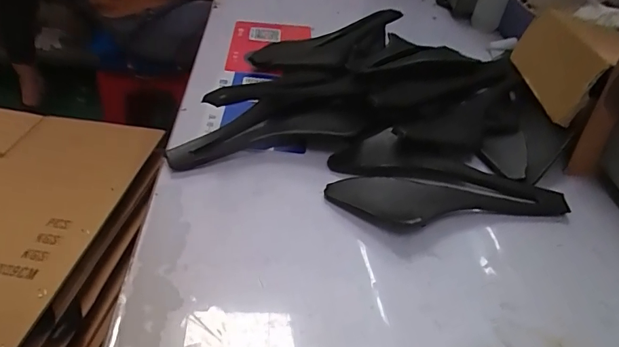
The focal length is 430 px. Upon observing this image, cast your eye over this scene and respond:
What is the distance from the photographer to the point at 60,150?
1.049 metres

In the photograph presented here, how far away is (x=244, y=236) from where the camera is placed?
0.383 meters

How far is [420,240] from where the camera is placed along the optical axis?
392 millimetres

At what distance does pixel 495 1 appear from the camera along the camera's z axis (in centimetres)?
74.3

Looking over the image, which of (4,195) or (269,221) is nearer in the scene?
(269,221)

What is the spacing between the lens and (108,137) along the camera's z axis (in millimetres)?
1003

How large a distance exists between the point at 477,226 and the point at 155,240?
0.959 ft

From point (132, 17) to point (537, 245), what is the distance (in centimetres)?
109.8

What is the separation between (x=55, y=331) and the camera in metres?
0.684

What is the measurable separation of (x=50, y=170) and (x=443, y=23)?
99.3 centimetres

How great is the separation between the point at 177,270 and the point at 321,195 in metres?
0.150

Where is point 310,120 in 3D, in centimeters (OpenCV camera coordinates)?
(0.1, -5.7, 46.1)

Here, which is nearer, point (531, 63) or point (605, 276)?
point (605, 276)

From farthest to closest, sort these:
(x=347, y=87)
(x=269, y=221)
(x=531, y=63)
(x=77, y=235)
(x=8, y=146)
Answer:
(x=8, y=146) > (x=77, y=235) > (x=531, y=63) > (x=347, y=87) > (x=269, y=221)

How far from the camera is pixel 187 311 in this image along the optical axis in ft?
1.073

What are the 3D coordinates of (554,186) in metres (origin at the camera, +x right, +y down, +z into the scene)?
(0.257, 0.014, 0.452)

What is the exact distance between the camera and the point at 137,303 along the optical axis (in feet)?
1.067

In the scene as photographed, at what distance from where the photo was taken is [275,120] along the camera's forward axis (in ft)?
1.542

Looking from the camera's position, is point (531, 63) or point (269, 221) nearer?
point (269, 221)

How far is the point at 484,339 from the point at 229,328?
193 millimetres

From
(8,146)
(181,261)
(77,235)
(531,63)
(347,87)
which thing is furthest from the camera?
(8,146)

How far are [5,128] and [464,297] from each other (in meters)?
1.131

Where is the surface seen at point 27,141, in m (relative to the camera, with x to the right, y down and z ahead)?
(-0.691, -0.079, 1.055)
